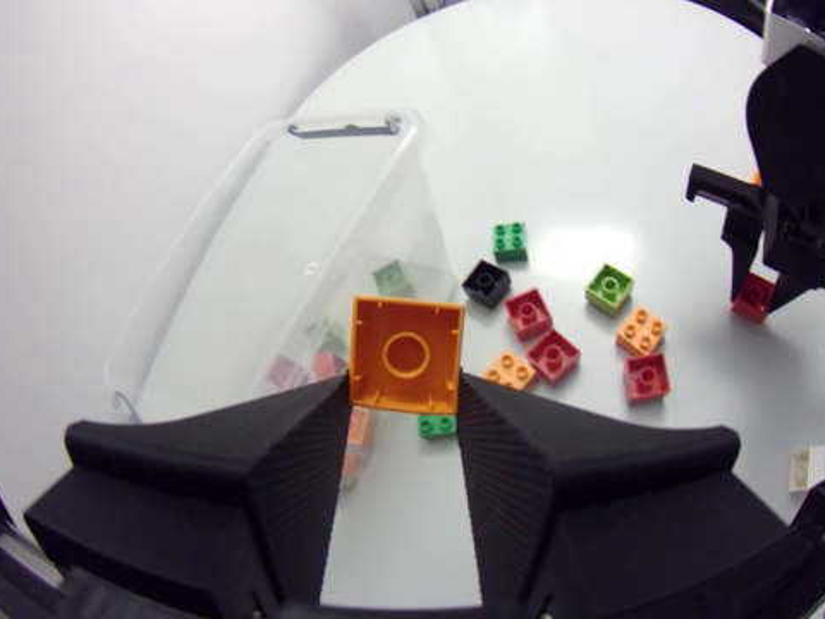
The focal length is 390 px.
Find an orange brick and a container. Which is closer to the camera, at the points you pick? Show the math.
Orange brick: at (404, 355), depth ≈ 10.7 cm
Container: at (236, 241), depth ≈ 33.2 cm
Compare the depths: 10.7 < 33.2
Answer: orange brick
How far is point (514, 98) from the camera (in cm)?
48.8
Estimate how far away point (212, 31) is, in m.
0.562
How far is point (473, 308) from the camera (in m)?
0.351
